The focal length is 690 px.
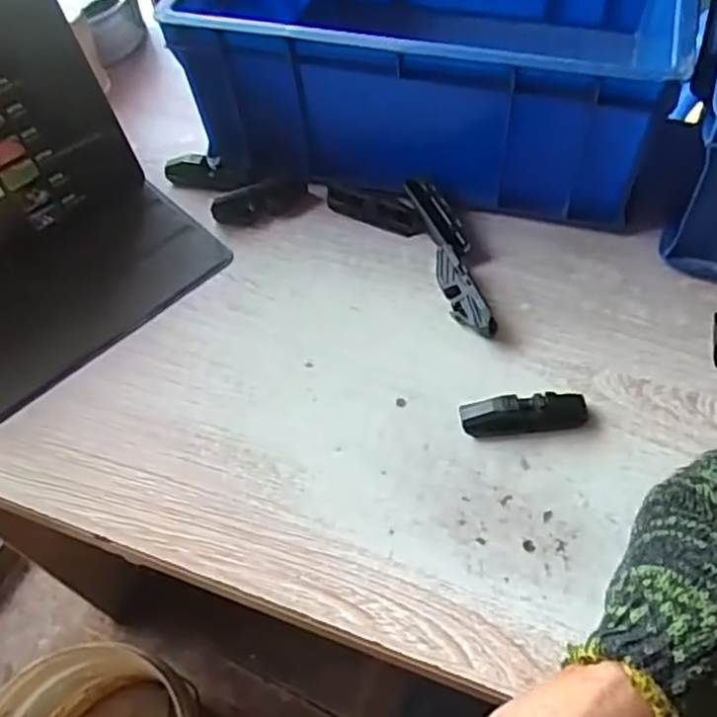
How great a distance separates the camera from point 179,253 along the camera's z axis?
20.59 inches

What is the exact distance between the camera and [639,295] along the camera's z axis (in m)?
0.462

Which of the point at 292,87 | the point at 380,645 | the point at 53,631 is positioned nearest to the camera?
the point at 380,645

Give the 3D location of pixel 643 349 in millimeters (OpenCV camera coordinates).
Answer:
(181, -6, 441)

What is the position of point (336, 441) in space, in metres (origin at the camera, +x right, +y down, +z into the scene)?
(-0.013, 0.050, 0.418)

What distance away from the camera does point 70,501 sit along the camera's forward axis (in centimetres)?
40.4

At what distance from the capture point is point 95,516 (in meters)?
0.400

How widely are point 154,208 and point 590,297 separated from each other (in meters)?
0.331

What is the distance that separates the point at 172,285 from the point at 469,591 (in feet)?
0.963

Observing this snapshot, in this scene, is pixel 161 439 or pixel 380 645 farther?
pixel 161 439

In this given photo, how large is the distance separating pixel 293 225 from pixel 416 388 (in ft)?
0.558

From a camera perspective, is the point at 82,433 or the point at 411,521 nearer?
the point at 411,521

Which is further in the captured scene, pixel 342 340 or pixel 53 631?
pixel 53 631

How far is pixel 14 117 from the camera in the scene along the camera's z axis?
47.6 cm

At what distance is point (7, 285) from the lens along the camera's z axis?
639 millimetres

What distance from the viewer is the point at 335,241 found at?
1.670 ft

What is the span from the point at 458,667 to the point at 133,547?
0.188m

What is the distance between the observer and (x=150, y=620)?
107.8cm

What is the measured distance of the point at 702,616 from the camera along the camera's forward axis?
0.264 m

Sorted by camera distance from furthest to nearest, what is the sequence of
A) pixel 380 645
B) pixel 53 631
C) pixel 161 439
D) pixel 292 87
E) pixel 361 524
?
pixel 53 631
pixel 292 87
pixel 161 439
pixel 361 524
pixel 380 645

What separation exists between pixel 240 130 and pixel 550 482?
0.334 m

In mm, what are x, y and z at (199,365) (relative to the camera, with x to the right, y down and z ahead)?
(-104, 5, 455)

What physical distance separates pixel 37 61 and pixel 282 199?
18.7 centimetres
